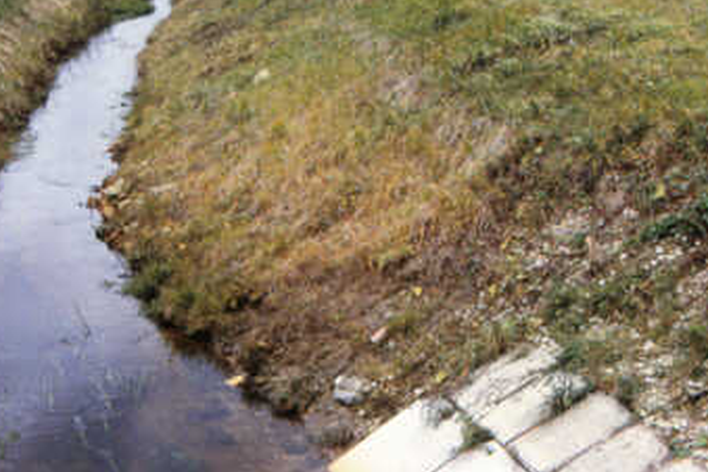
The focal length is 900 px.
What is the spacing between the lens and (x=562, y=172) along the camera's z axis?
1366cm

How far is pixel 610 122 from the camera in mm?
13868

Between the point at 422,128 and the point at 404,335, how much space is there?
17.9 feet

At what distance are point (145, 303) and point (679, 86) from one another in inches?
380

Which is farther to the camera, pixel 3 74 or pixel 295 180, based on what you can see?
pixel 3 74

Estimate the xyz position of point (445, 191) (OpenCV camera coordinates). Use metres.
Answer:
(1.52, -0.73, 14.75)

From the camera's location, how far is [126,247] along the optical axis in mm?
18100

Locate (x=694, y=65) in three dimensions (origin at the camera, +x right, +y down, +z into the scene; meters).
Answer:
(5.69, -2.87, 14.58)

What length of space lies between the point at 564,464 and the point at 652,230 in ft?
12.7

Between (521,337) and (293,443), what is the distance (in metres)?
3.30

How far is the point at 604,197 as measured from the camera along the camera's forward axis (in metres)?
12.8

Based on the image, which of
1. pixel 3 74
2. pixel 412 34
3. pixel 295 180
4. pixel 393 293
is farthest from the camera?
pixel 3 74

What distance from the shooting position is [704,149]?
40.6 feet

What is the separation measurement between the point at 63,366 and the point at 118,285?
9.66 feet

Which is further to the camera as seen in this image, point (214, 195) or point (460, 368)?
point (214, 195)

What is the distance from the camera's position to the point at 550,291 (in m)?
11.9

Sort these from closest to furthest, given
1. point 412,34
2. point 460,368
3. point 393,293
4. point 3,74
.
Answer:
point 460,368 → point 393,293 → point 412,34 → point 3,74

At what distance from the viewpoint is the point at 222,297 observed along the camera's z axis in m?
15.3

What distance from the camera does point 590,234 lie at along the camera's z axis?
40.8 feet

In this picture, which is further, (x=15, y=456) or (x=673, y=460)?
(x=15, y=456)

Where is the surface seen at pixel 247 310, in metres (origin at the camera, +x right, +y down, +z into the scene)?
(-1.66, 1.21, 14.96)

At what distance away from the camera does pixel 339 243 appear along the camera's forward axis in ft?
50.0

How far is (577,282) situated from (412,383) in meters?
2.58
